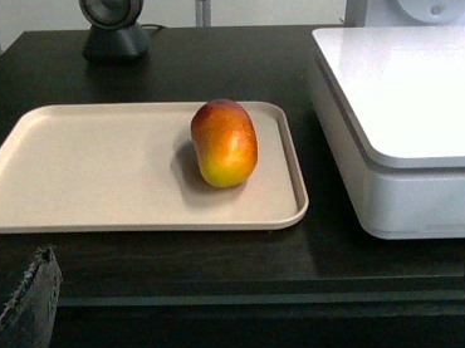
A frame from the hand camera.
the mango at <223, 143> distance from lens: 44.8 cm
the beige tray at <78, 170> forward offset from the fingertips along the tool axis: 34.5 cm
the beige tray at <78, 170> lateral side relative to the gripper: Left
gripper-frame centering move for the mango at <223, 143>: 0.1 cm right, 16.0 cm down
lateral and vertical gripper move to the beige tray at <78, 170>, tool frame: 14.0 cm left, 21.0 cm down
